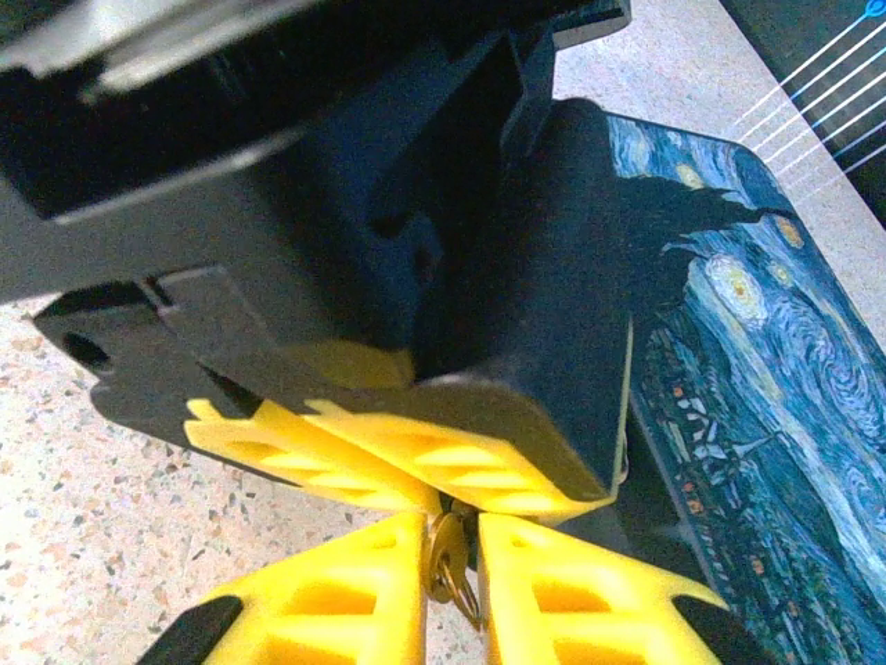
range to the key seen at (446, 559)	8 cm
